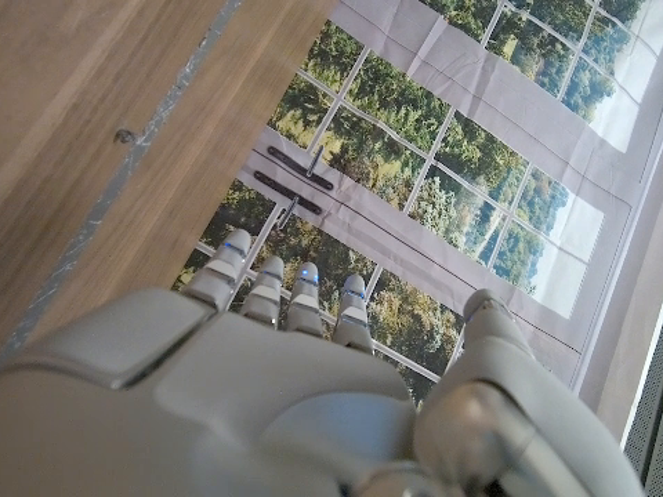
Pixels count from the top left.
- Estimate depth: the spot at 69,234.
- about 8.9 inches
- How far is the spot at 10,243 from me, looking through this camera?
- about 7.3 inches
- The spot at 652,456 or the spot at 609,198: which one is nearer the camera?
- the spot at 609,198
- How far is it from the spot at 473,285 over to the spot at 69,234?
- about 22.2 inches
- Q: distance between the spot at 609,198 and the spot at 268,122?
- about 28.3 inches
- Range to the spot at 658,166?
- about 25.4 inches
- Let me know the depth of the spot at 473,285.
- about 22.1 inches
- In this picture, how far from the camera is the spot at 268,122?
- about 21.2 inches
